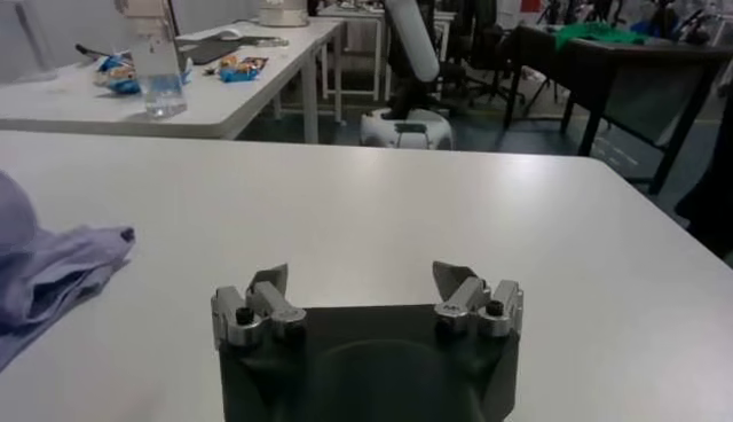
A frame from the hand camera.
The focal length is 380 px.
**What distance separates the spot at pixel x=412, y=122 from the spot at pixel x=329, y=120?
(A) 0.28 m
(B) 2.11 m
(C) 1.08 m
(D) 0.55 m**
C

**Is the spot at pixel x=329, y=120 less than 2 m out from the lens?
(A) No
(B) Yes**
A

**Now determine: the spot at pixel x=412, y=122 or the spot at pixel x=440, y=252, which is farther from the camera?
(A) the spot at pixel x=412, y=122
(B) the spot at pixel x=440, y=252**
A

